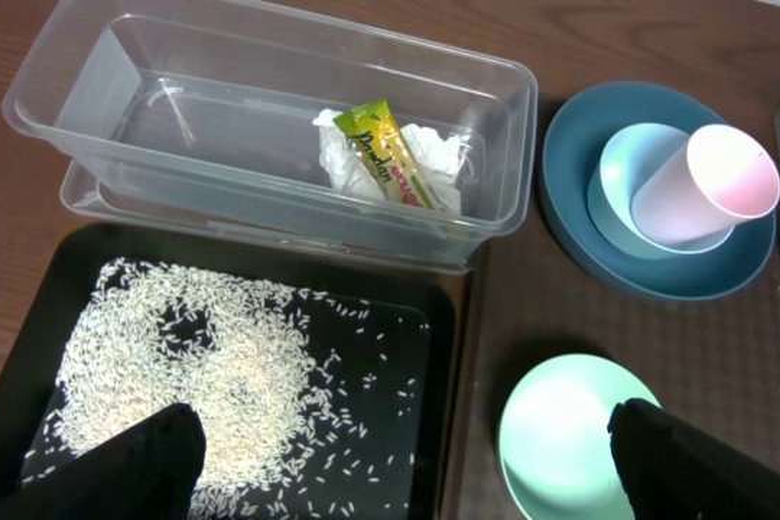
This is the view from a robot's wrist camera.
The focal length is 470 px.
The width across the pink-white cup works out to 0.066 metres.
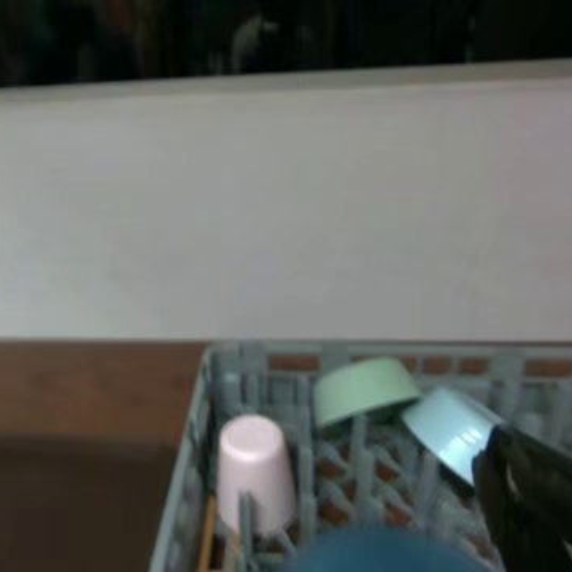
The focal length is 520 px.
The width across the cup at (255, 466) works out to 0.064 metres.
